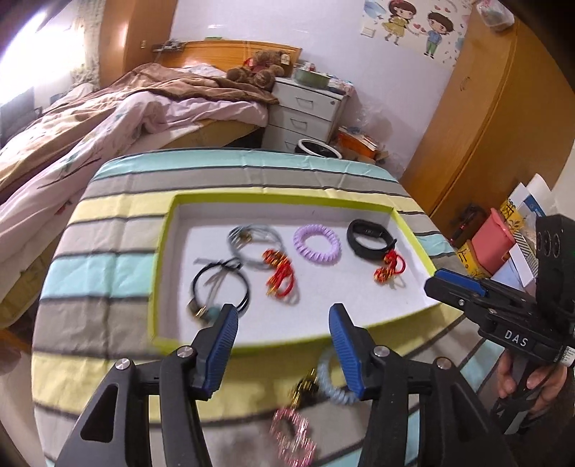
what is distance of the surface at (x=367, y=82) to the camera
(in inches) 44.8 in.
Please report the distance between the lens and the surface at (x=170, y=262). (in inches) 6.8 in.
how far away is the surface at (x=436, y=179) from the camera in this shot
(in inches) 34.3 in.
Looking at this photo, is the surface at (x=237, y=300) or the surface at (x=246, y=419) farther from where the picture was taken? The surface at (x=237, y=300).
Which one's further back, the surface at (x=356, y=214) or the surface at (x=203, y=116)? The surface at (x=203, y=116).
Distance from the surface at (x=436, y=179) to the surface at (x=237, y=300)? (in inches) 44.5 in.
